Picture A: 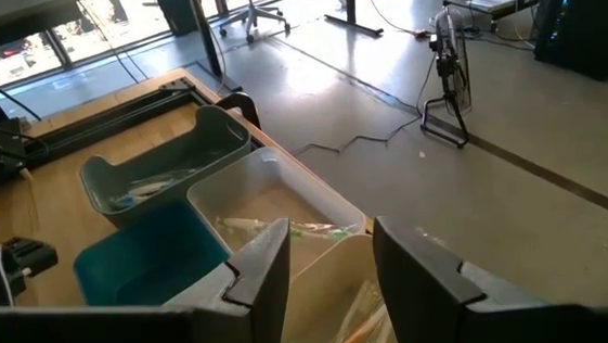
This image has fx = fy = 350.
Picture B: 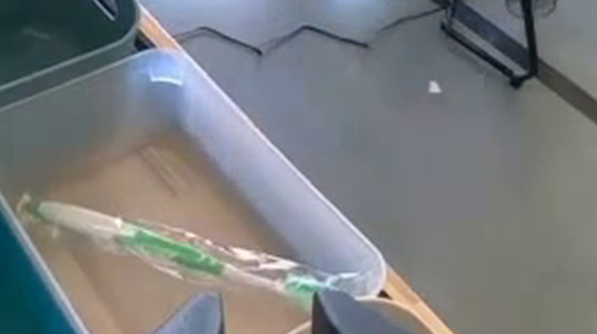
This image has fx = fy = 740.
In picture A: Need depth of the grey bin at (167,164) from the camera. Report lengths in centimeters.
The estimated depth of the grey bin at (167,164) from the camera is 52.9 centimeters.
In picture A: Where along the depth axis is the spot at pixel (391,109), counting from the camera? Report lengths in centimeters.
The camera's distance to the spot at pixel (391,109) comes out to 214.6 centimeters.
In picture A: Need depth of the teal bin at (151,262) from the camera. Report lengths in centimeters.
The camera depth at the teal bin at (151,262) is 41.8 centimeters.
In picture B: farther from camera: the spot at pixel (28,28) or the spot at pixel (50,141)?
Between the spot at pixel (28,28) and the spot at pixel (50,141), the one lying at greater depth is the spot at pixel (28,28).
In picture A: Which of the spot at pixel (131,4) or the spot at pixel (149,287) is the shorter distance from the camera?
In the comparison between the spot at pixel (131,4) and the spot at pixel (149,287), the closer to the camera is the spot at pixel (149,287).
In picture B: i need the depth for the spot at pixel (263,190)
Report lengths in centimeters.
The image puts the spot at pixel (263,190) at a depth of 37.7 centimeters.
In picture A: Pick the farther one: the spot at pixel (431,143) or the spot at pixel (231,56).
Of the pair the spot at pixel (431,143) and the spot at pixel (231,56), the one farther out is the spot at pixel (231,56).
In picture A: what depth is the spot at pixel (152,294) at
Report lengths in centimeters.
Relative to the camera, the spot at pixel (152,294) sits at a depth of 38.9 centimeters.
